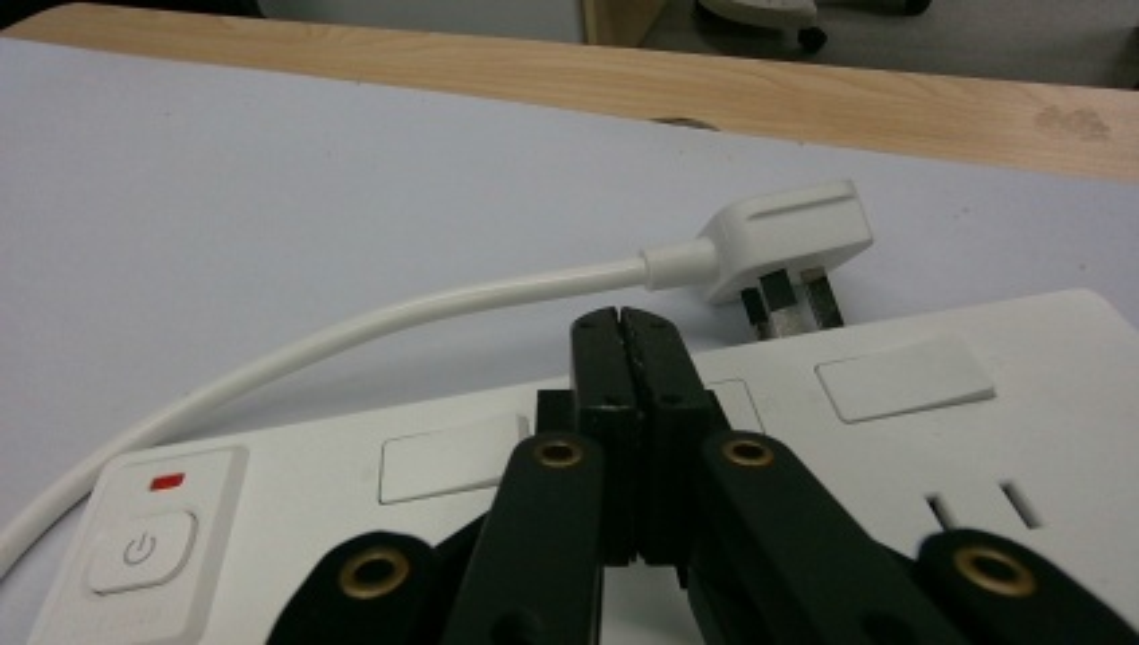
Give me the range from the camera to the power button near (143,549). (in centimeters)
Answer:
I'd estimate 10.6 cm.
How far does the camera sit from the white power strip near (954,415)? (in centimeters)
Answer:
The white power strip near (954,415) sits about 10.7 cm away.
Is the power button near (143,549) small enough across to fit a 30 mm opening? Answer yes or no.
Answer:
Yes
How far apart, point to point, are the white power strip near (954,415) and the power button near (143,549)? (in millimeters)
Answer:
I'd say 151 mm.
